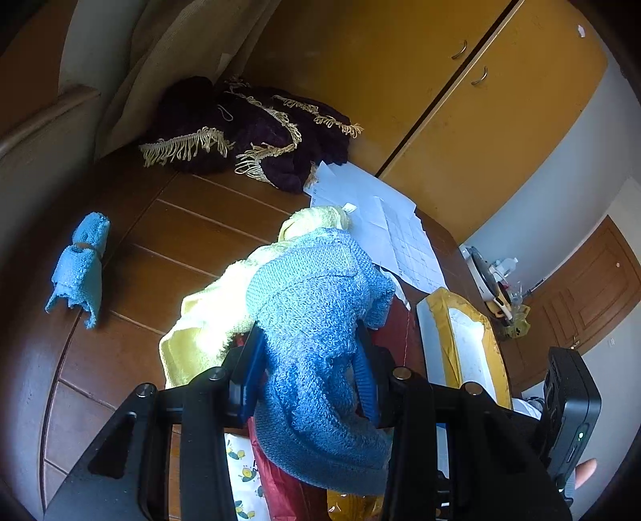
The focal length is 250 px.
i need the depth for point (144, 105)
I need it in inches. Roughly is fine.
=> about 7 inches
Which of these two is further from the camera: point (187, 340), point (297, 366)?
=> point (187, 340)
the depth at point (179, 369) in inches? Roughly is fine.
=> about 5 inches
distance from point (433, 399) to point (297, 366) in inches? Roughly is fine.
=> about 2 inches
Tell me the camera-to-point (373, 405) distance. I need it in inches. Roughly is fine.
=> about 3 inches
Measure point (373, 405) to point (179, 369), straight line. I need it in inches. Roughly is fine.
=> about 4 inches
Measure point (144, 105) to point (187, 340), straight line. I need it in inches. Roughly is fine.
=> about 10 inches
